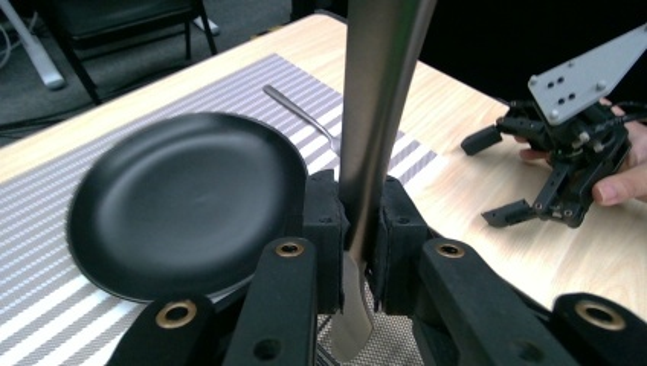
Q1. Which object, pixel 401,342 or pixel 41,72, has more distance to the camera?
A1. pixel 41,72

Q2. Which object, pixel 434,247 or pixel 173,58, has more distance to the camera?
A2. pixel 173,58

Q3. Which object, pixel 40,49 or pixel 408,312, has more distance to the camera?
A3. pixel 40,49

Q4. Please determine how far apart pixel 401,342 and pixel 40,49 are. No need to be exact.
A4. 1993 millimeters

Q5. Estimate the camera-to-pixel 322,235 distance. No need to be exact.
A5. 77 millimeters

